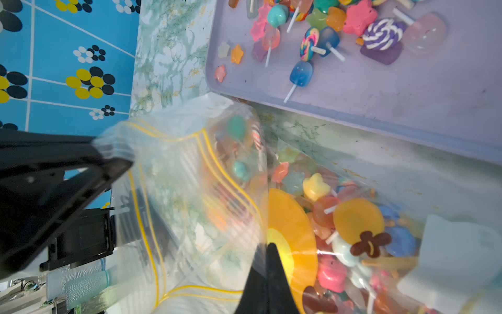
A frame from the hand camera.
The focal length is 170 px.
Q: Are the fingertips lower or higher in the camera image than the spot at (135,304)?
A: Higher
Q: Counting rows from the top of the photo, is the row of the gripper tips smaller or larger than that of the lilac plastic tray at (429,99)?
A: Larger
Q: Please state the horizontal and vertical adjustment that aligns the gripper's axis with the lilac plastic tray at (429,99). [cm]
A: Right: 11.7 cm and up: 6.5 cm
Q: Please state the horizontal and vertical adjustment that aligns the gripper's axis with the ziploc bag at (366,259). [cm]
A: Right: 6.3 cm and down: 1.3 cm
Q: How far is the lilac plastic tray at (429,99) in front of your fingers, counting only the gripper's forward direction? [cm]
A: 6.3 cm
